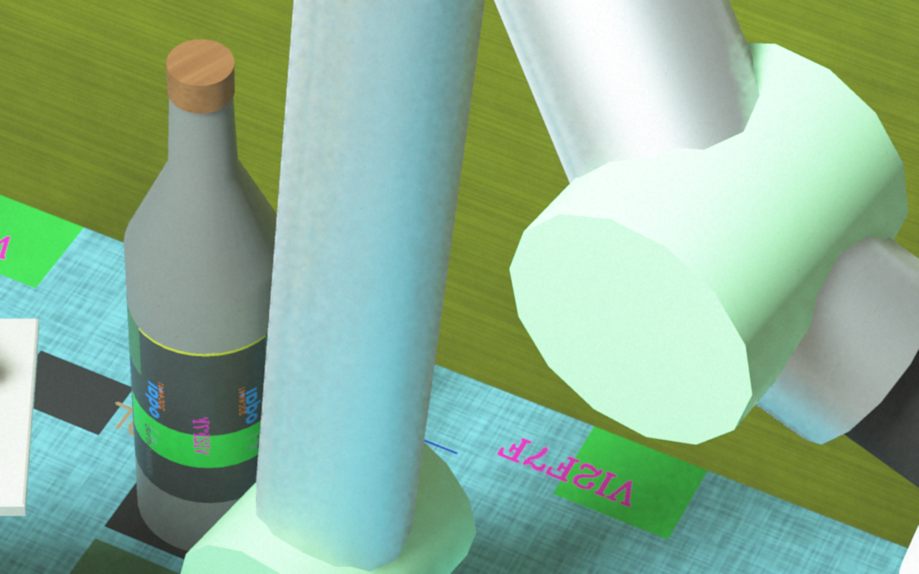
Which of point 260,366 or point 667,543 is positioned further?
point 667,543

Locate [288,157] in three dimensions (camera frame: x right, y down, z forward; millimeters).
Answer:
(-68, -51, 1337)

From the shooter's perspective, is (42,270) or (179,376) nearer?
(179,376)

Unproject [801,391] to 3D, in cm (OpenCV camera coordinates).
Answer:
(11.4, 3.5, 112.6)

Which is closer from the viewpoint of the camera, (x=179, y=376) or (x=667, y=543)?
(x=179, y=376)

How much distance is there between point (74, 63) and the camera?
2195 mm

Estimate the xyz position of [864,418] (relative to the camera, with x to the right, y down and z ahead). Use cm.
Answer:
(13.7, 4.4, 113.9)

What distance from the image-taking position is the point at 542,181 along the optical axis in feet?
6.782

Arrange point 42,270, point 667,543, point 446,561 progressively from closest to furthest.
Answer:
point 446,561 → point 667,543 → point 42,270

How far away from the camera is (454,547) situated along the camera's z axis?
5.114ft

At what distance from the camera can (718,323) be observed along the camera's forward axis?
1.081 m

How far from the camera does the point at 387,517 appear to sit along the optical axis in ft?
4.895

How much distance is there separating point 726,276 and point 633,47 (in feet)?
0.276

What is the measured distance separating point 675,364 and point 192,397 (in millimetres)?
534

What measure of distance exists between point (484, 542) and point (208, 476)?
0.493ft

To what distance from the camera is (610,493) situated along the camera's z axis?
1725 millimetres

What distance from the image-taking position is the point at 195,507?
1.663 meters

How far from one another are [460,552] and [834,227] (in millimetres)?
494

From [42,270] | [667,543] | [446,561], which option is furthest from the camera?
[42,270]

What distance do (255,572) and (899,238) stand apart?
23.35 inches

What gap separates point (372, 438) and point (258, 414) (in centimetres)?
19.5

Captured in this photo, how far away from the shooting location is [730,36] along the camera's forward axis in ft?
3.673

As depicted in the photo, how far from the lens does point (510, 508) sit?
171.6cm
